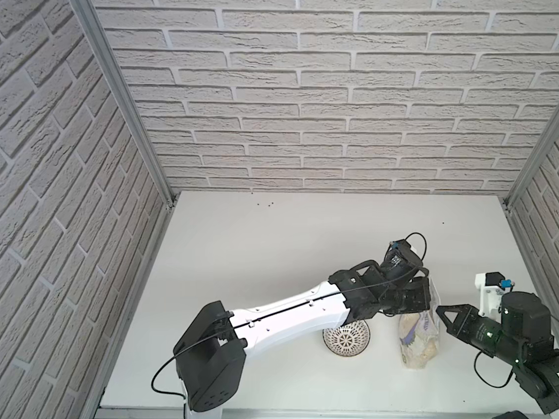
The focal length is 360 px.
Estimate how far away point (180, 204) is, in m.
1.233
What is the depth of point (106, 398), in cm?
82.8
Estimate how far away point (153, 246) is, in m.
1.151
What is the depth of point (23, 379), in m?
0.663
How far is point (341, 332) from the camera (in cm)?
90.9
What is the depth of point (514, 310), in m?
0.561
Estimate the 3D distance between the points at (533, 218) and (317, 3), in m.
0.899
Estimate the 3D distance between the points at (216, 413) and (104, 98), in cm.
80.8
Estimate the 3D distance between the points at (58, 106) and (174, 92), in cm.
29.8
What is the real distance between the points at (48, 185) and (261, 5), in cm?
58.9
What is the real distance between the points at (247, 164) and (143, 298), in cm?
50.2
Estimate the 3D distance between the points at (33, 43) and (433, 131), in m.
0.953
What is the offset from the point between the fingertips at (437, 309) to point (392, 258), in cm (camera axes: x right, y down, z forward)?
-12.6, -11.9, -16.1
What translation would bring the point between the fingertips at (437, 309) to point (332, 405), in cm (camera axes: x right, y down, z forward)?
-21.9, 23.8, 7.2
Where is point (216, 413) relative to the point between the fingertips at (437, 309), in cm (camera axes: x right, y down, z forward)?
-41.1, 12.6, -18.6
